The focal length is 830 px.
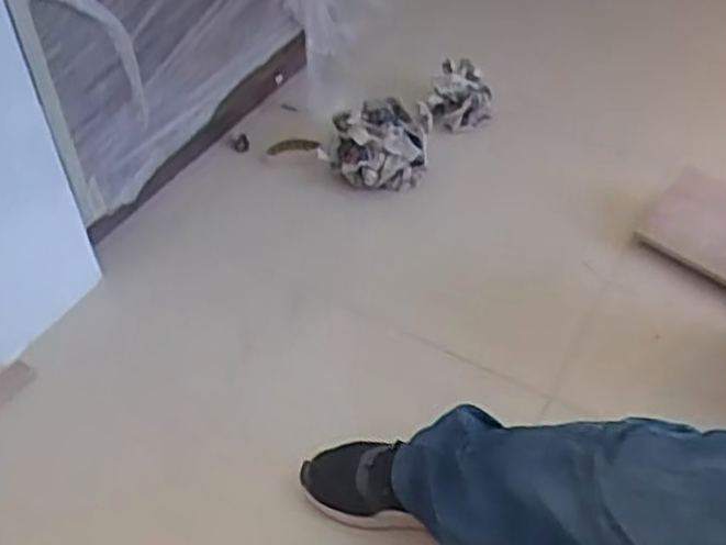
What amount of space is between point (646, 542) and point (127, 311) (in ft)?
3.129

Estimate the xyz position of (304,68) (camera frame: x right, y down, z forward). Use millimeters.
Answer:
(-107, -377, 1543)

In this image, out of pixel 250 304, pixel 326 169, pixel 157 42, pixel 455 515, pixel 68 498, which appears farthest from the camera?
pixel 326 169

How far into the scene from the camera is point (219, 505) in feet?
3.418

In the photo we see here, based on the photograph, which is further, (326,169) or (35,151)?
(326,169)

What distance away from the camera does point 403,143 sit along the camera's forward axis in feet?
4.530

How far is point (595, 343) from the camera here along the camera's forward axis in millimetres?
1287

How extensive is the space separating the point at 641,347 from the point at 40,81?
933 mm

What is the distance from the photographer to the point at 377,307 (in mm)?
1295

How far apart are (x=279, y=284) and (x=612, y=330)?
528 mm

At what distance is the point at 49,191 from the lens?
3.871 ft

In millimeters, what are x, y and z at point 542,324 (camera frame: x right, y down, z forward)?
(282, 82, 1297)

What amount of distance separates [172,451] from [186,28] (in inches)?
23.57

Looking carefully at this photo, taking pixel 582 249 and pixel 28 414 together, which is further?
pixel 582 249

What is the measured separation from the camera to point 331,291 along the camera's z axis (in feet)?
4.313

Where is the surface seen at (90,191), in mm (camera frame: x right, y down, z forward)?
(-396, -117, 1225)

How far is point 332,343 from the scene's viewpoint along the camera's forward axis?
4.306 feet

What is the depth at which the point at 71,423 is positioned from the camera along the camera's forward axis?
1.115 metres

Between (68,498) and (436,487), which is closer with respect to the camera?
(436,487)

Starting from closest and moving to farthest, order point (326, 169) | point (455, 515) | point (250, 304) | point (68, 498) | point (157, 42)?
point (455, 515) < point (68, 498) < point (157, 42) < point (250, 304) < point (326, 169)

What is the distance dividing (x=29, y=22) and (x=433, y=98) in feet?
2.625

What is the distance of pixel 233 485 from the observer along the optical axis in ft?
3.490

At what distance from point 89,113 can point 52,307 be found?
314 mm
